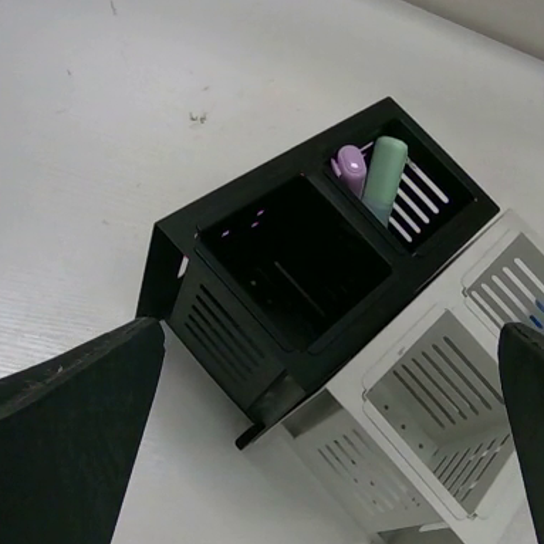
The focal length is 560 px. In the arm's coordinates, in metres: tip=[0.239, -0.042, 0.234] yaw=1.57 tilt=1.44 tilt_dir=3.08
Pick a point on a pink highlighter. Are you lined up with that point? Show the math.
Pink highlighter: pixel (351, 172)
Going straight down, the gripper lands at: (188, 478)
Error right in the image ≈ 0.047 m
Error up in the image ≈ 0.144 m
Image right, in the arm's axes = (cos(yaw), sin(yaw)) = (cos(1.57), sin(1.57)) = (0.001, 1.000)
Image up, in the arm's axes = (-sin(yaw), cos(yaw)) = (-1.000, 0.001)
Move = error right × image right + error up × image up = 0.047 × (0.001, 1.000) + 0.144 × (-1.000, 0.001) = (-0.144, 0.047) m
Goal = tip + move = (0.239, -0.042) + (-0.144, 0.047) = (0.095, 0.005) m
Distance to move = √((-0.144)² + 0.047²) = 0.151 m
Lined up (within 0.02 m)? 0.151 ≥ 0.02, so no
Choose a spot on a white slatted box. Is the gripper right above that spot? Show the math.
White slatted box: pixel (466, 379)
Going straight down, the gripper lands at: (188, 478)
Error right in the image ≈ 0.135 m
Error up in the image ≈ 0.047 m
Image right, in the arm's axes = (cos(yaw), sin(yaw)) = (cos(1.57), sin(1.57)) = (0.001, 1.000)
Image up, in the arm's axes = (-sin(yaw), cos(yaw)) = (-1.000, 0.001)
Move = error right × image right + error up × image up = 0.135 × (0.001, 1.000) + 0.047 × (-1.000, 0.001) = (-0.047, 0.135) m
Goal = tip + move = (0.239, -0.042) + (-0.047, 0.135) = (0.192, 0.093) m
Distance to move = √((-0.047)² + 0.135²) = 0.143 m
Lined up (within 0.02 m)? 0.143 ≥ 0.02, so no
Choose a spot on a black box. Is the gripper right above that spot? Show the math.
Black box: pixel (205, 323)
Going straight down, the gripper lands at: (188, 478)
Error right in the image ≈ -0.012 m (measured in the arm's xy plane; from this camera angle, the point appears right of the landing spot)
Error up in the image ≈ 0.068 m
Image right, in the arm's axes = (cos(yaw), sin(yaw)) = (cos(1.57), sin(1.57)) = (0.001, 1.000)
Image up, in the arm's axes = (-sin(yaw), cos(yaw)) = (-1.000, 0.001)
Move = error right × image right + error up × image up = -0.012 × (0.001, 1.000) + 0.068 × (-1.000, 0.001) = (-0.068, -0.012) m
Goal = tip + move = (0.239, -0.042) + (-0.068, -0.012) = (0.171, -0.054) m
Distance to move = √((-0.068)² + (-0.012)²) = 0.069 m
Lined up (within 0.02 m)? 0.069 ≥ 0.02, so no
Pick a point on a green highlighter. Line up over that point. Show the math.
Green highlighter: pixel (387, 173)
Going straight down, the gripper lands at: (188, 478)
Error right in the image ≈ 0.081 m
Error up in the image ≈ 0.171 m
Image right, in the arm's axes = (cos(yaw), sin(yaw)) = (cos(1.57), sin(1.57)) = (0.001, 1.000)
Image up, in the arm's axes = (-sin(yaw), cos(yaw)) = (-1.000, 0.001)
Move = error right × image right + error up × image up = 0.081 × (0.001, 1.000) + 0.171 × (-1.000, 0.001) = (-0.171, 0.081) m
Goal = tip + move = (0.239, -0.042) + (-0.171, 0.081) = (0.068, 0.039) m
Distance to move = √((-0.171)² + 0.081²) = 0.189 m
Lined up before moving (within 0.02 m)? 0.189 ≥ 0.02, so no
